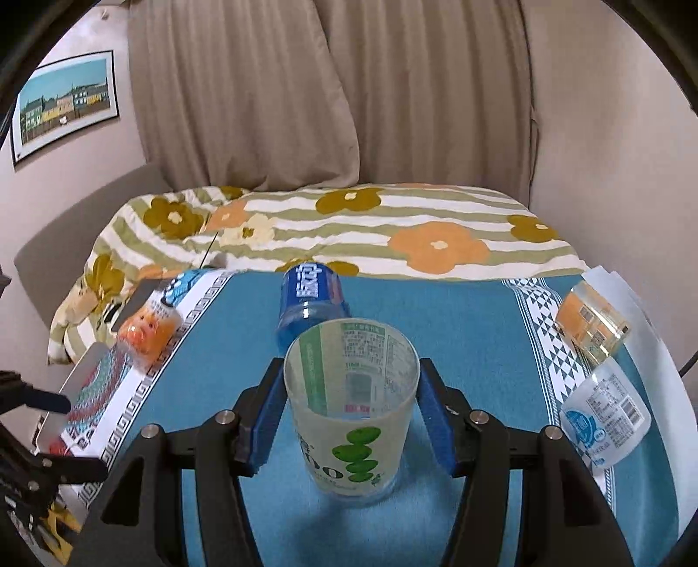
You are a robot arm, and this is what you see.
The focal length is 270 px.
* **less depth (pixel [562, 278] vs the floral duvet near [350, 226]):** pixel [562, 278]
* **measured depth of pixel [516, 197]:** 115.5 centimeters
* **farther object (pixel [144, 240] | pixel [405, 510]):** pixel [144, 240]
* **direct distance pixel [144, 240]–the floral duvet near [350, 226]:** 87.4 centimeters
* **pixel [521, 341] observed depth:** 23.5 centimeters
